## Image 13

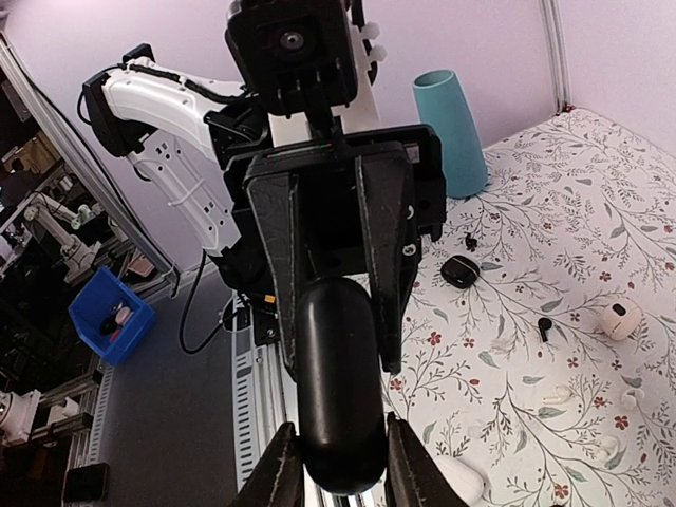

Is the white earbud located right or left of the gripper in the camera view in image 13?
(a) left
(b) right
(b)
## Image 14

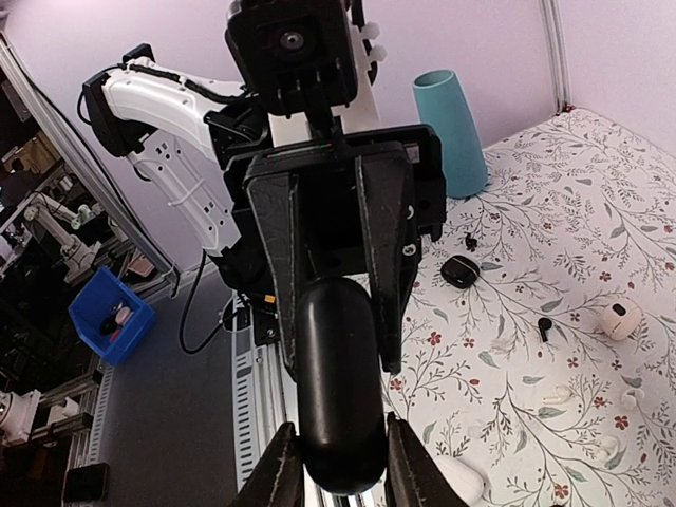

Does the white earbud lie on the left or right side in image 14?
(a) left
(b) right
(b)
